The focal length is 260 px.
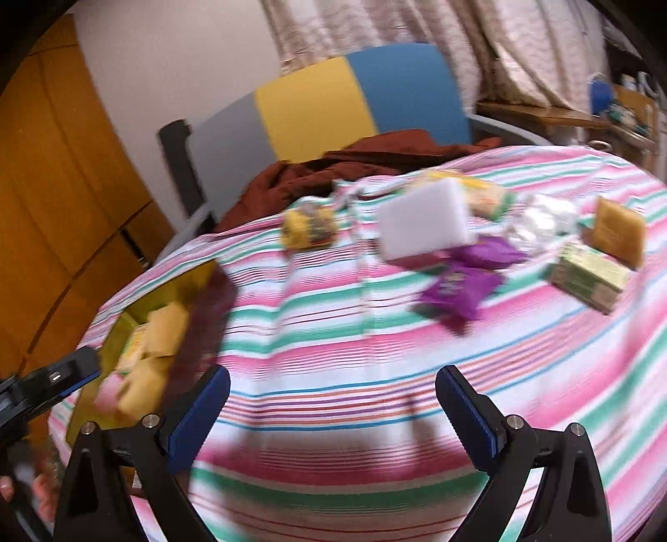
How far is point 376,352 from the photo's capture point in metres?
0.186

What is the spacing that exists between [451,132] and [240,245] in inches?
34.22

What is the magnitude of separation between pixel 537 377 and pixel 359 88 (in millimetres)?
981

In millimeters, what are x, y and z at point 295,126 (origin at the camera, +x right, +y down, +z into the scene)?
(-132, -610, 795)

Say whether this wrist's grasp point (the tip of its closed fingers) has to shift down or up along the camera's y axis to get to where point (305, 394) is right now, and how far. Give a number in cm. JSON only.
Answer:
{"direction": "down", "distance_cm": 3.9}

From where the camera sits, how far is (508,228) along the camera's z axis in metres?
0.201

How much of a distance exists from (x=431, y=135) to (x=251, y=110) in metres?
0.691

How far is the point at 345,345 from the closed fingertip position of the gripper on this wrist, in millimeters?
72

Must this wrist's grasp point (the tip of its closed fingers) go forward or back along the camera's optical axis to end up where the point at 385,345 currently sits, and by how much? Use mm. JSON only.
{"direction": "forward", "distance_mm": 59}

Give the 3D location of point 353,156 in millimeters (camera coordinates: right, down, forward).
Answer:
(48, -302, 514)

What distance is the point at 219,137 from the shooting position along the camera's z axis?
2.748 feet

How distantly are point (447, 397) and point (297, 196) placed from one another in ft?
1.717

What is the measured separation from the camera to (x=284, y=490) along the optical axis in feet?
0.423

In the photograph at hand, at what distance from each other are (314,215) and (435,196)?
14.8 cm

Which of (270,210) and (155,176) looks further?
(155,176)

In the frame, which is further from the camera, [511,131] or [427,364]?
[511,131]

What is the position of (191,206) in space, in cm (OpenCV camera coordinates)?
(-68.7, -42.1, 107.3)

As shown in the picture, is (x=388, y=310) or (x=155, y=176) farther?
(x=155, y=176)

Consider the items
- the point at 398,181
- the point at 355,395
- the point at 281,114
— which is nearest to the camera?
the point at 355,395

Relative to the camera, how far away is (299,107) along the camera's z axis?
75.8cm

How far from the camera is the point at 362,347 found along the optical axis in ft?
0.635

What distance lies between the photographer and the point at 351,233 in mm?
318

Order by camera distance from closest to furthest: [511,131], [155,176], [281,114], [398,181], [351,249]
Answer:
[351,249], [398,181], [511,131], [281,114], [155,176]

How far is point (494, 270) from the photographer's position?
17.5 centimetres

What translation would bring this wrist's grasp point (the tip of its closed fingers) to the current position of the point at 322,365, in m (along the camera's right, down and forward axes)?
(-0.008, 0.020, 0.064)

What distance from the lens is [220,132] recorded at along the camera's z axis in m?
0.828

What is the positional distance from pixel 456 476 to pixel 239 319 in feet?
0.835
